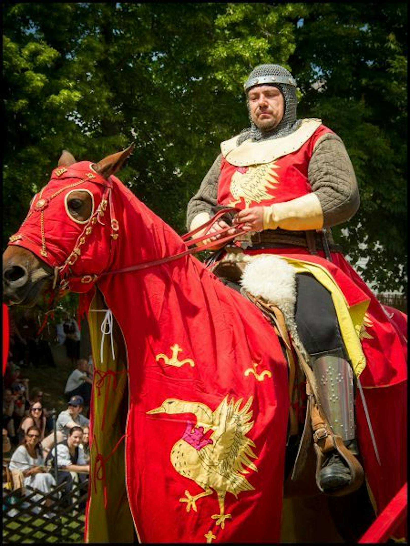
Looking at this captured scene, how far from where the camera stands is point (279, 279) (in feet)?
14.5

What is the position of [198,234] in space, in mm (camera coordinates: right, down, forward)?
(-44, -245, 5152)

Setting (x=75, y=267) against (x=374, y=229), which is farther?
(x=374, y=229)

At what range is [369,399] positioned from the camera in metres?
4.83

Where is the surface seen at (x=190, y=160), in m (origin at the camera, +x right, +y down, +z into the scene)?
(-0.24, -1.95, 14.06)

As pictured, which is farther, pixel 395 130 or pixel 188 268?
pixel 395 130

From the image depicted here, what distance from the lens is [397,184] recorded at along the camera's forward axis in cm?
1603

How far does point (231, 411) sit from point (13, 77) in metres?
9.32

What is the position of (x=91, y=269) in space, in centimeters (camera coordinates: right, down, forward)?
(-53, -1, 379)

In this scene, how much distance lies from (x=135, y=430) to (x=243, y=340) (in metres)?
0.71

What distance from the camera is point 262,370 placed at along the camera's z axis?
4055 mm

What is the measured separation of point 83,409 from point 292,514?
715 centimetres

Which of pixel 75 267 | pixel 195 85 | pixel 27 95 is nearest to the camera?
pixel 75 267

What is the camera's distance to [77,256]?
147 inches

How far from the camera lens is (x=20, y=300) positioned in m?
3.61

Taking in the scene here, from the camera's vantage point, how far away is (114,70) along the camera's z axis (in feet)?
48.9

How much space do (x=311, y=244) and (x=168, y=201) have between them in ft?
32.4

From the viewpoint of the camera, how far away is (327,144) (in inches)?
190

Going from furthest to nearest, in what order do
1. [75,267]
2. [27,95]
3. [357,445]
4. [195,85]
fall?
[195,85]
[27,95]
[357,445]
[75,267]

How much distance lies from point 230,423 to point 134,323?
2.15 feet

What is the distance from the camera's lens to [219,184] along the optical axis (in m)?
5.22

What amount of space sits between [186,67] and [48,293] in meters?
11.7

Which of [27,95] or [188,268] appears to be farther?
[27,95]
